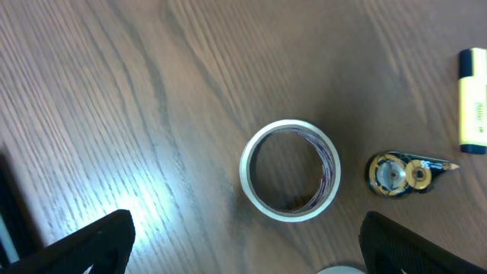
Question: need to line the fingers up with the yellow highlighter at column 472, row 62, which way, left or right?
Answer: Right.

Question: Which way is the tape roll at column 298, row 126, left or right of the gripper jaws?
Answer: Right.

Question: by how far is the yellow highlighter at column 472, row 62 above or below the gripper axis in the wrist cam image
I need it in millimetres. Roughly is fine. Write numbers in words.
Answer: Up twenty-eight millimetres.

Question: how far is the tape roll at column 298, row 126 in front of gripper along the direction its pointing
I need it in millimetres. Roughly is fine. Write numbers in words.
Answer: One hundred forty-four millimetres.

